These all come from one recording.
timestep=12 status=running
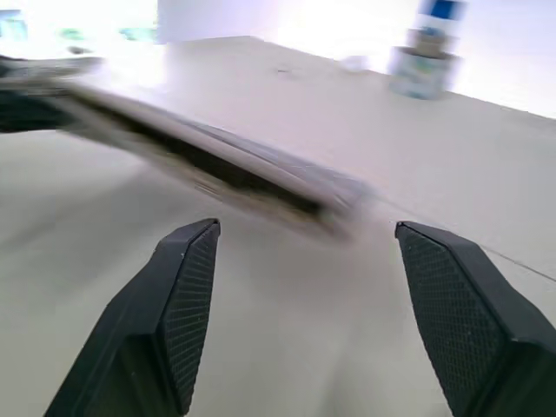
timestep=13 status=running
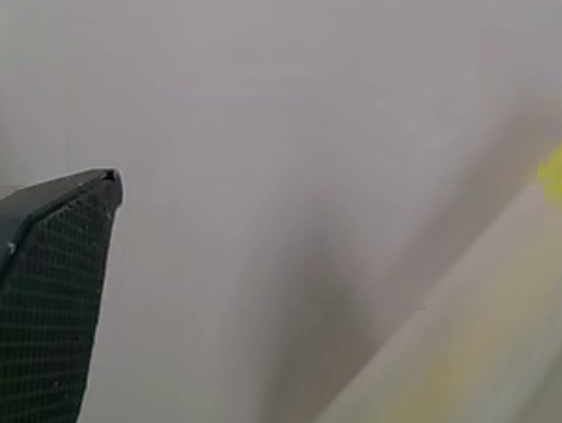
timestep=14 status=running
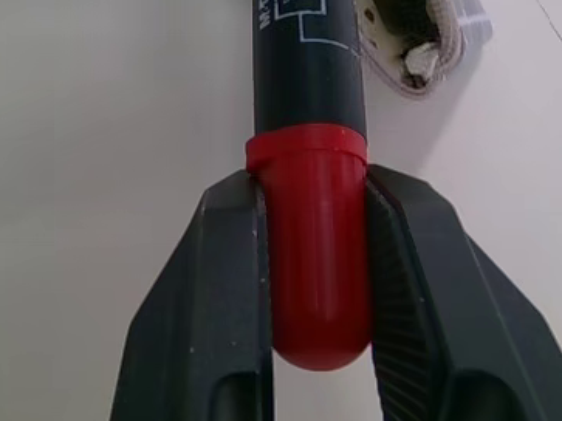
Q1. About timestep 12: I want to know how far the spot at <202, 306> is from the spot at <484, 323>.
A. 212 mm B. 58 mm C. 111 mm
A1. B.

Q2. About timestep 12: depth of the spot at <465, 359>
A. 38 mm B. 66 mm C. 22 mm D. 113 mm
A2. B.

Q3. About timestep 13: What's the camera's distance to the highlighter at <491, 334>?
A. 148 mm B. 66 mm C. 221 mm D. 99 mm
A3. A.

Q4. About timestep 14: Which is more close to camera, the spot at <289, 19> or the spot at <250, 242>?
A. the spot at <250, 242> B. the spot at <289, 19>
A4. A.

